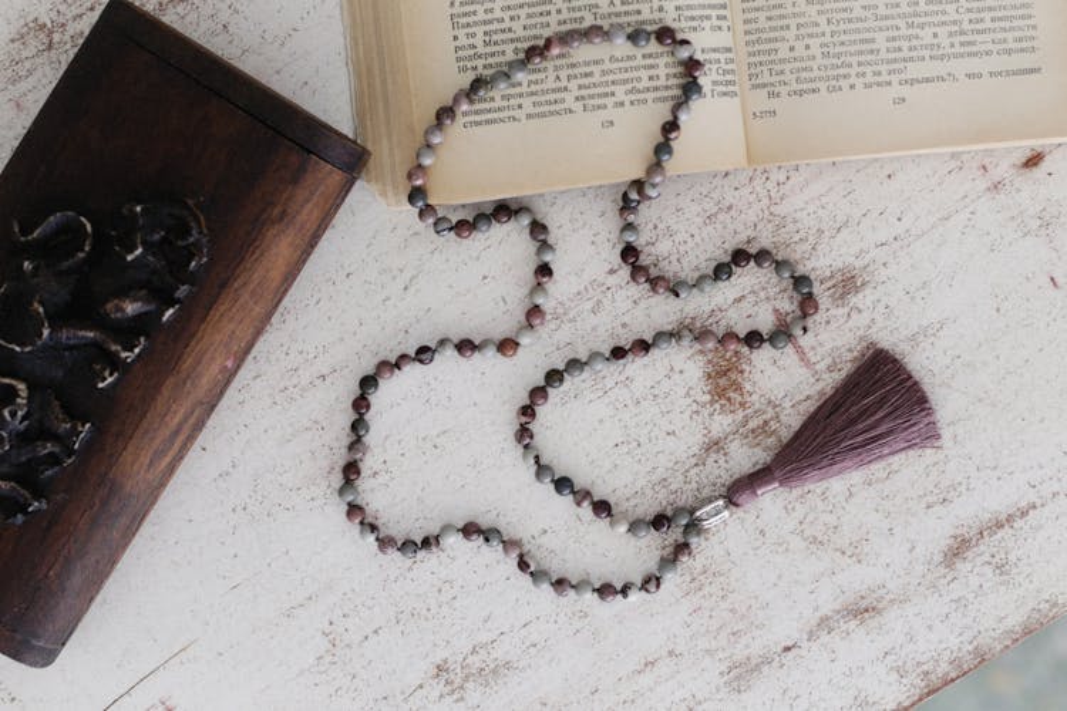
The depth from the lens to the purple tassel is 0.499 meters.
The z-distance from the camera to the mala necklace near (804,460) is 0.500 meters.
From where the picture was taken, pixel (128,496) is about 0.470 meters away.
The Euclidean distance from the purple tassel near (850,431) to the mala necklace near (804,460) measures 0.019 meters.
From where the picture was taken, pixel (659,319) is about 0.511 meters away.
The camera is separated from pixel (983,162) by 0.512 meters.
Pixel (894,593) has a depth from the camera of 0.507 meters.
